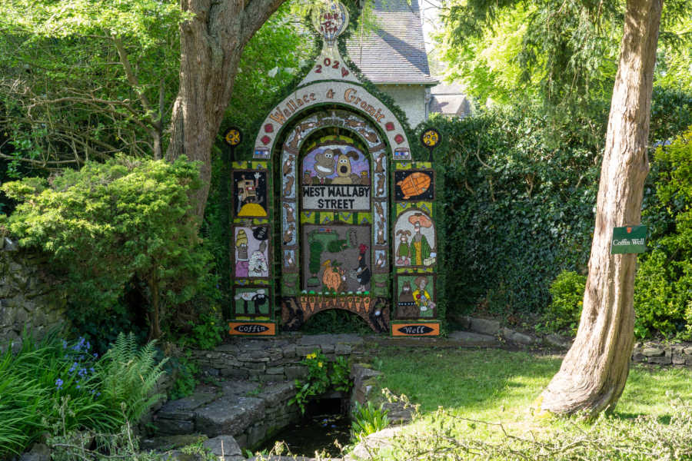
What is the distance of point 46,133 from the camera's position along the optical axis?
297 inches

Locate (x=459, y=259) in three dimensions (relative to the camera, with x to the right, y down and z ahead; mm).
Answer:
(1975, 502, 9562)

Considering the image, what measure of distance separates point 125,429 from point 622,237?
4.28 m

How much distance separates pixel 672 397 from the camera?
17.4ft

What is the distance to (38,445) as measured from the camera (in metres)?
4.16

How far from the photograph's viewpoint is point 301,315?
8.27 meters

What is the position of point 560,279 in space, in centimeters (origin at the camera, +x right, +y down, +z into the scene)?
(308, 70, 788)

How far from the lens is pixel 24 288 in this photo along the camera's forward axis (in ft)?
16.9

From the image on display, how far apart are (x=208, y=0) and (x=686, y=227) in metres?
6.55

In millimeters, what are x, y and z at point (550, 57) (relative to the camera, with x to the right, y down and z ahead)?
(2608, -2215, 7016)

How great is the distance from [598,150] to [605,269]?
3.94m

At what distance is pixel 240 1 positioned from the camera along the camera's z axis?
6898 millimetres

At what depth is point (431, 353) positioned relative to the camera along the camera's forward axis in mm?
7527

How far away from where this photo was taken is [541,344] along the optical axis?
25.7ft

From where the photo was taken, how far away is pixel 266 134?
311 inches

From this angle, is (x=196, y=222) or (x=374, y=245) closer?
(x=196, y=222)

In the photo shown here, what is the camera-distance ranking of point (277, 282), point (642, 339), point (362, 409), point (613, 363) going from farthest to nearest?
1. point (277, 282)
2. point (642, 339)
3. point (362, 409)
4. point (613, 363)

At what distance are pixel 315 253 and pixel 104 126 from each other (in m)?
3.66

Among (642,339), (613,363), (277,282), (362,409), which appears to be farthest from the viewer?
(277,282)

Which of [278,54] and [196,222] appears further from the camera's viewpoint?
[278,54]

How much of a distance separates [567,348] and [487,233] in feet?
7.87

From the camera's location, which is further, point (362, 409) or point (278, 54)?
point (278, 54)

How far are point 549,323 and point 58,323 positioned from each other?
6.41 meters
